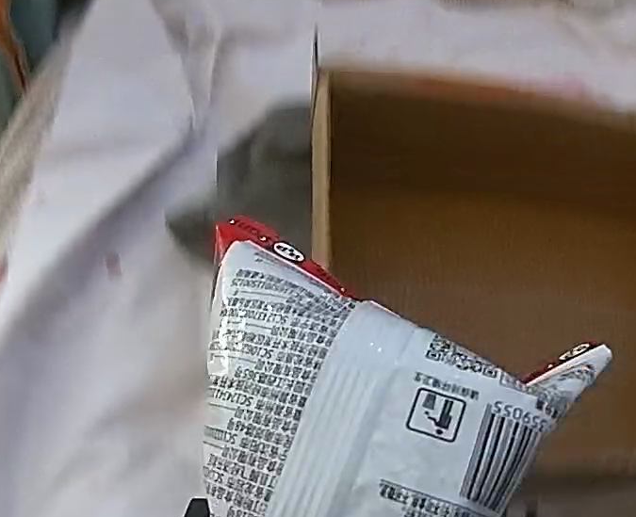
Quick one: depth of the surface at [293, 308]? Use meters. about 0.099 m
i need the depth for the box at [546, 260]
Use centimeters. about 36.4 cm
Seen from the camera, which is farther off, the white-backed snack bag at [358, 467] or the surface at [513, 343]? the surface at [513, 343]
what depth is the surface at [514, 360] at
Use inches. about 13.1 in
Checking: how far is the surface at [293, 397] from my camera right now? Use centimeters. about 9.2 cm
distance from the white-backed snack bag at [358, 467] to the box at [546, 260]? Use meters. about 0.315 m
